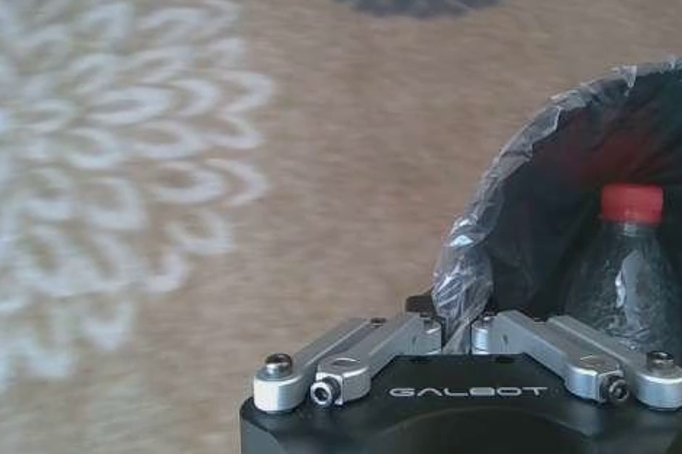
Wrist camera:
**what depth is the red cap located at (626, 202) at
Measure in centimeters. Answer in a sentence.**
The distance from the camera to the red cap located at (626, 202) is 24.1 cm.

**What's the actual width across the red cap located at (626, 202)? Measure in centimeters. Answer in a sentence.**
In reality, the red cap located at (626, 202) is 1.5 cm wide.

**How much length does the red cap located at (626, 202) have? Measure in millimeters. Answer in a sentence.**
In the real world, the longest dimension of the red cap located at (626, 202) is about 25 mm.

